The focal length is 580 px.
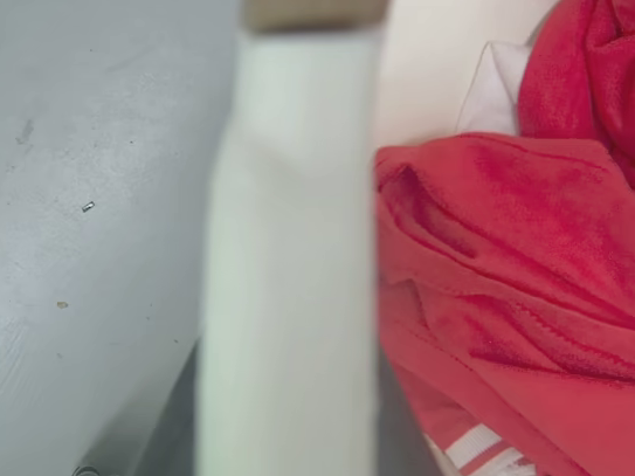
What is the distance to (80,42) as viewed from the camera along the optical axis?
0.427 meters

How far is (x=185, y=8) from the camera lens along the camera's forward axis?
1.433 feet

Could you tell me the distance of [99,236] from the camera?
426mm

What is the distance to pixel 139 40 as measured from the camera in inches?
17.09

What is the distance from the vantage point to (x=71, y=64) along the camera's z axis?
1.404 feet

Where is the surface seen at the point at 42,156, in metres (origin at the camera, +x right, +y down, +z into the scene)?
(-0.205, -0.061, 0.423)

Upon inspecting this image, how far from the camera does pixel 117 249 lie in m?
0.428

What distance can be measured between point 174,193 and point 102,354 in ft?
0.442

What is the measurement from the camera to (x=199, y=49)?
0.441 m

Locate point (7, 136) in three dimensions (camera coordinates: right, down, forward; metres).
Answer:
(-0.233, -0.077, 0.426)

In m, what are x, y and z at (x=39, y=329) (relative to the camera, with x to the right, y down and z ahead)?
(-0.207, 0.068, 0.420)

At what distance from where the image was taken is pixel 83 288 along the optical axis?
0.425 meters

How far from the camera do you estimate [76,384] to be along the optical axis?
0.428 m
